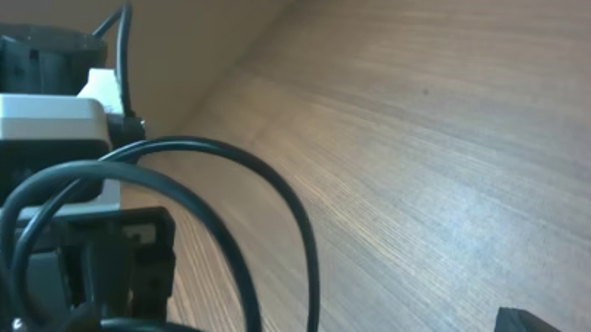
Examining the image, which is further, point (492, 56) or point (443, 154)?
point (492, 56)

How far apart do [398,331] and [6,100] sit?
0.333m

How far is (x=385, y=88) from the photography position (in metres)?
0.590

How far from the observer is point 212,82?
0.910 metres

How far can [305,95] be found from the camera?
0.698 metres

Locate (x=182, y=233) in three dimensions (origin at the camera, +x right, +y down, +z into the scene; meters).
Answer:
(-0.162, 0.096, 0.688)

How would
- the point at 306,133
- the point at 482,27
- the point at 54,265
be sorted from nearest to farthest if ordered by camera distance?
the point at 54,265
the point at 482,27
the point at 306,133

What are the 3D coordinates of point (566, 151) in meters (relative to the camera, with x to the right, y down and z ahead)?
(0.227, -0.012, 0.390)

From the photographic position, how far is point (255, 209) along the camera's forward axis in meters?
0.611

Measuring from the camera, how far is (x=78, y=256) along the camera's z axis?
205 mm

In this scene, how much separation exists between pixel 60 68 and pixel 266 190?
1.291 feet

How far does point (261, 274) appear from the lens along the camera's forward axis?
21.08 inches

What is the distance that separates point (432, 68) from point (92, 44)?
16.06 inches

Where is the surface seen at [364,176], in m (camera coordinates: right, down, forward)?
(0.077, 0.011, 0.522)

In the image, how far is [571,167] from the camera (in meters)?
0.379

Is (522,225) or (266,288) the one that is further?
(266,288)

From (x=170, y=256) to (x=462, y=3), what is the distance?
0.506 metres

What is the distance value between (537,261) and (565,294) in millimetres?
32

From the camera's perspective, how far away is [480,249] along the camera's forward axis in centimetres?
38.8

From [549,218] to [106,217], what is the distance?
0.322 m

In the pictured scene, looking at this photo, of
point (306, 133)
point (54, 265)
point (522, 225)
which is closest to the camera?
point (54, 265)

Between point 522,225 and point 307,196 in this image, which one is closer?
point 522,225

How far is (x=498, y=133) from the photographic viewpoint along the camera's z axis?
444mm
